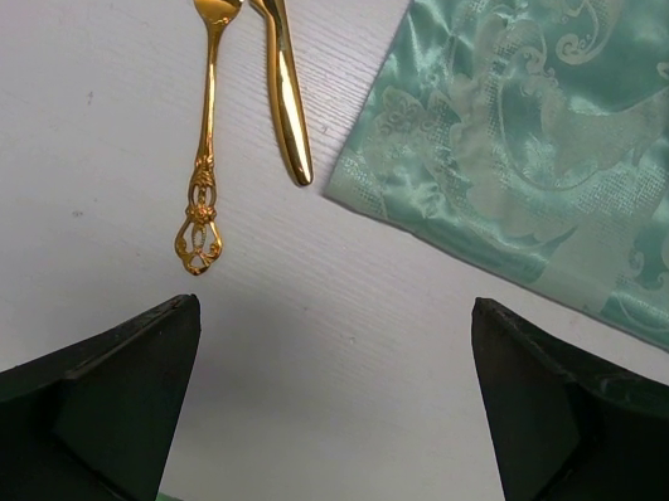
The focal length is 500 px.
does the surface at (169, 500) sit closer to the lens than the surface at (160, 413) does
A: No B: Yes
A
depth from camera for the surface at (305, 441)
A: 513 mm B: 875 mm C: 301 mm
C
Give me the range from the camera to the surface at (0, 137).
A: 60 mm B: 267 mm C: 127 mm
B
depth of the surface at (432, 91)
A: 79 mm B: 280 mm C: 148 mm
B
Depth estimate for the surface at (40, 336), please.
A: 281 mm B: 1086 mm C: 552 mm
A
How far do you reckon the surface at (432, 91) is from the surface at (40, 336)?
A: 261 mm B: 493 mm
A
